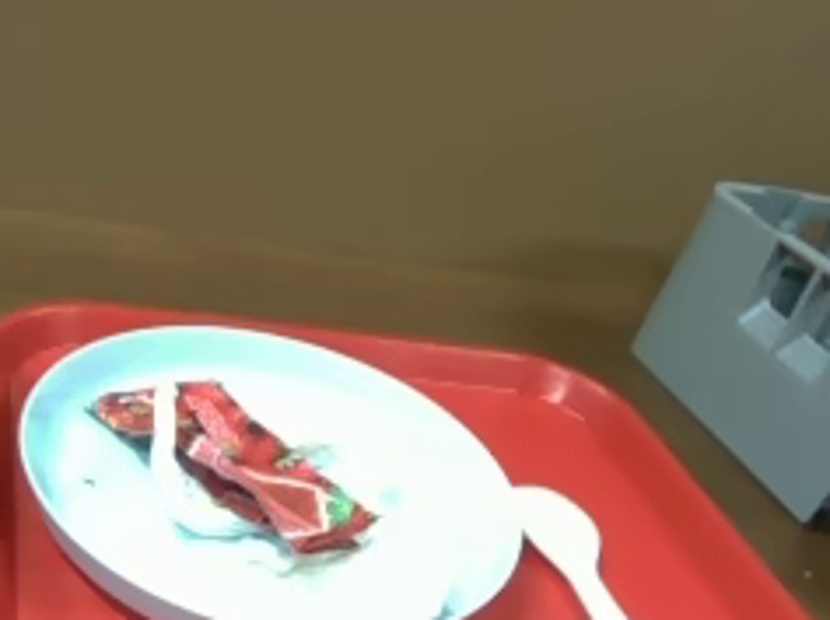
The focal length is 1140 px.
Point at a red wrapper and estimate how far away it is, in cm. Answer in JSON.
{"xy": [260, 481], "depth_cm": 38.4}
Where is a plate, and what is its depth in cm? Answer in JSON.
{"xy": [355, 607], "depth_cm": 37.7}
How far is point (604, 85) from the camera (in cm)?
64.1
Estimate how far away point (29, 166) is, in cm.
59.3
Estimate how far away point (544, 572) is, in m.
0.426
